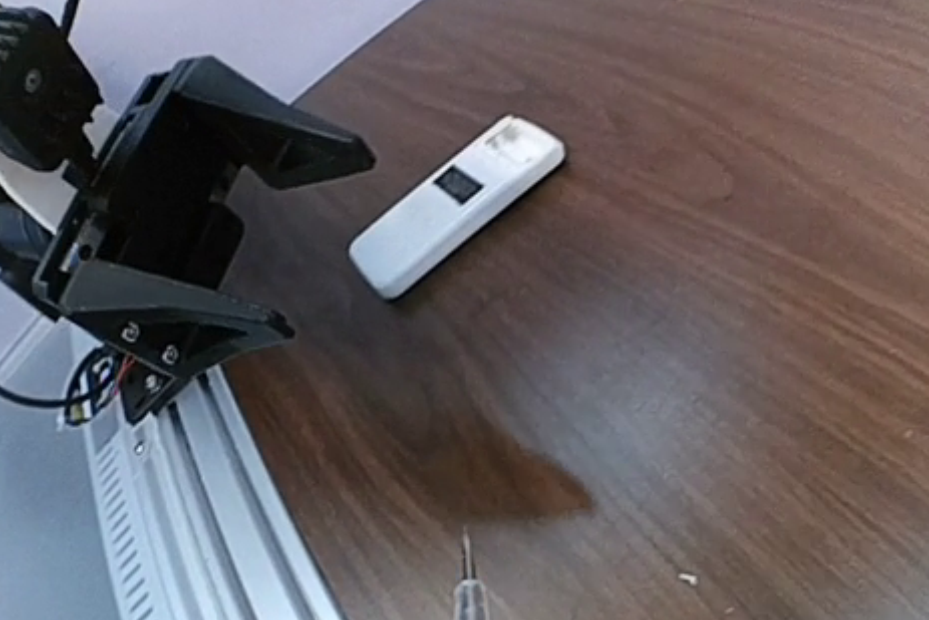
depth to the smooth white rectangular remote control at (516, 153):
37 cm
